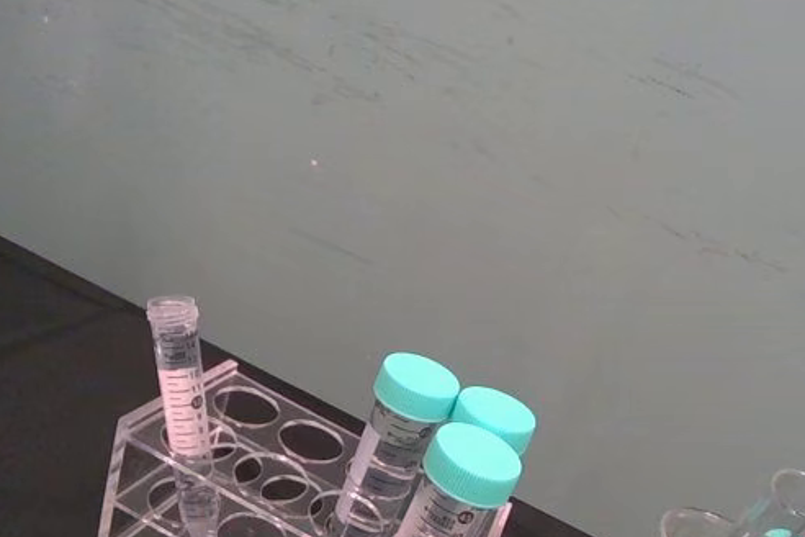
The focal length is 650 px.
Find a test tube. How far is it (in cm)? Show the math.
Pixel: (172, 316)
Edges: (167, 427), (209, 422)
Size in the image = √((209 − 167)² + (427 − 422)²) = 42 px
Actual size ≈ 1.6 cm
Depth = focal length × actual size ÷ size in the image = 650 × 1.6 ÷ 42 = 24.8 cm
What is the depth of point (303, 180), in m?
0.77
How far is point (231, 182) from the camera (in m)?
0.80
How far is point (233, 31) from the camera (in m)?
0.73
